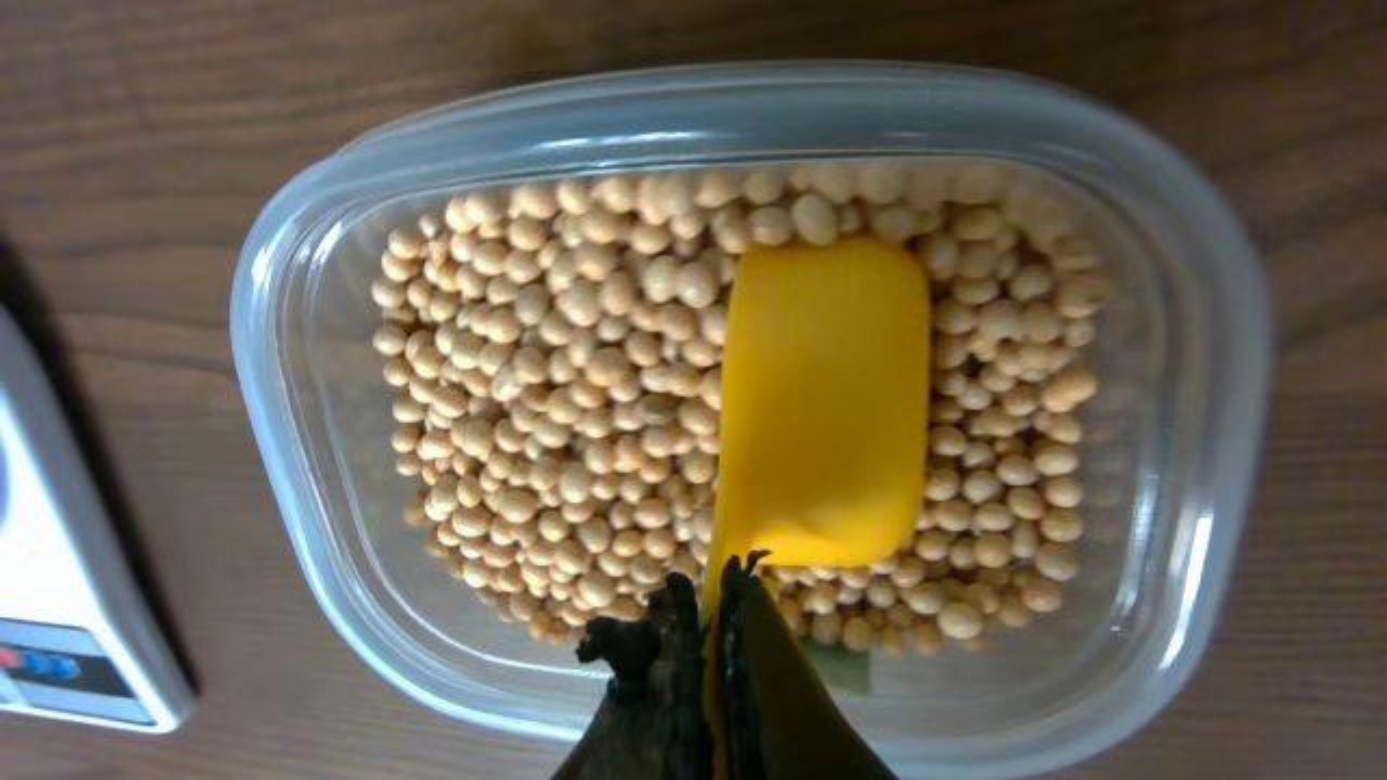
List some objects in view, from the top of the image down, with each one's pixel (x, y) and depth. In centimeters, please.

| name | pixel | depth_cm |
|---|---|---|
| clear plastic container | [1182, 354] | 9.9 |
| white digital scale | [81, 642] | 25.4 |

